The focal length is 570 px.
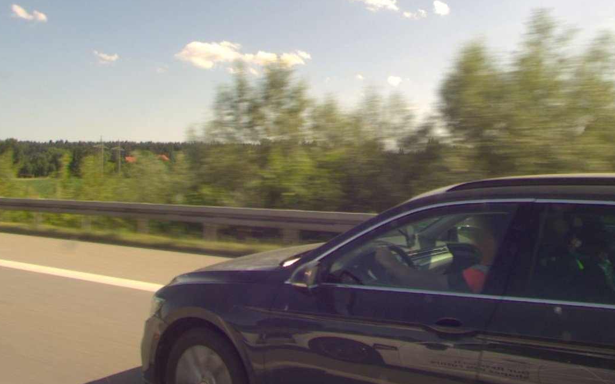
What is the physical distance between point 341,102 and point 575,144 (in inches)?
268

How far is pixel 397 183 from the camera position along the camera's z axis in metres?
14.9

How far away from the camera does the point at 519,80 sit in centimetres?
1265

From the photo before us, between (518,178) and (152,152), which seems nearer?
(518,178)

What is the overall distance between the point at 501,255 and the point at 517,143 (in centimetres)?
800

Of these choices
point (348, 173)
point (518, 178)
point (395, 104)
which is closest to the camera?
point (518, 178)

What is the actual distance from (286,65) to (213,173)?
12.8ft

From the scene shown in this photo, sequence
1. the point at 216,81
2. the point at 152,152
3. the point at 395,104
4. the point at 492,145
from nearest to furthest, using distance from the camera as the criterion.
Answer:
1. the point at 492,145
2. the point at 395,104
3. the point at 216,81
4. the point at 152,152

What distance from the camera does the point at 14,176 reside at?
79.2ft

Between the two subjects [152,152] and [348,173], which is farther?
[152,152]

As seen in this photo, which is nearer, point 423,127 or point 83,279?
point 83,279

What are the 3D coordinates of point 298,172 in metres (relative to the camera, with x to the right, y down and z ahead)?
(-0.18, -0.43, 12.95)

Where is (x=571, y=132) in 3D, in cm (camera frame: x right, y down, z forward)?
(557, -120, 1152)

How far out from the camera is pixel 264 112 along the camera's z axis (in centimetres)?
1779

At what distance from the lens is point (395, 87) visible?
52.1ft

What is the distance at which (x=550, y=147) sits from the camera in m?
11.0

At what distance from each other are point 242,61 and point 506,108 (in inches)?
342

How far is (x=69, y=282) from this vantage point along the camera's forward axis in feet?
25.4

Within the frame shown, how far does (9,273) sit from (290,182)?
6.13 m

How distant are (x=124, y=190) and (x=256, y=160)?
249 inches

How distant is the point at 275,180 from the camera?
1329 centimetres

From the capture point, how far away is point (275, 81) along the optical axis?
17.7m

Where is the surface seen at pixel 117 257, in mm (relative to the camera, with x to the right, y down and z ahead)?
(-3094, 1022, 9724)
